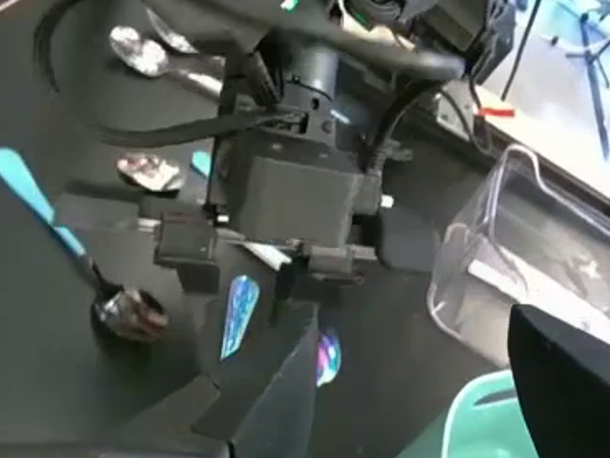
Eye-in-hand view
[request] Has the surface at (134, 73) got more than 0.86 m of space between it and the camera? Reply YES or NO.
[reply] NO
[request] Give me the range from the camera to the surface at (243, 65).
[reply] 0.228 m
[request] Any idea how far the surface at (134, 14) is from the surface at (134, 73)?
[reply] 0.088 m
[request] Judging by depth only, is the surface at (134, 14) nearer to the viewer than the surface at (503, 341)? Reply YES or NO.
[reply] NO
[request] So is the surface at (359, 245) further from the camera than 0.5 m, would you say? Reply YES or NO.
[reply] NO
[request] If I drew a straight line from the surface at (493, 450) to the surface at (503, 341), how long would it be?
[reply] 0.110 m
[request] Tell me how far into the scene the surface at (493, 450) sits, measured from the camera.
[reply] 0.387 m
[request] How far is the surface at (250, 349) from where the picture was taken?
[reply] 0.084 m
